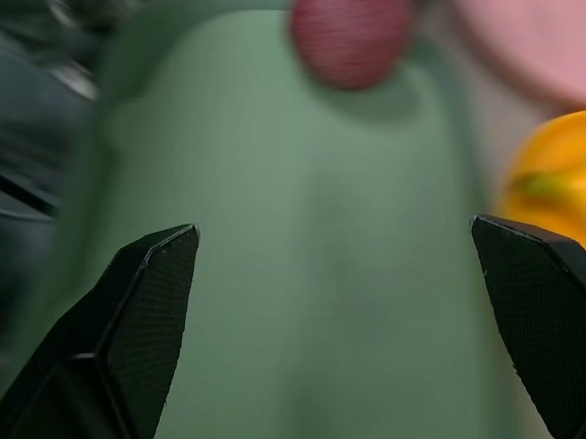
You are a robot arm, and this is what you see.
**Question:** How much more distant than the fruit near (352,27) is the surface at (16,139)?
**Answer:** 15.5 centimeters

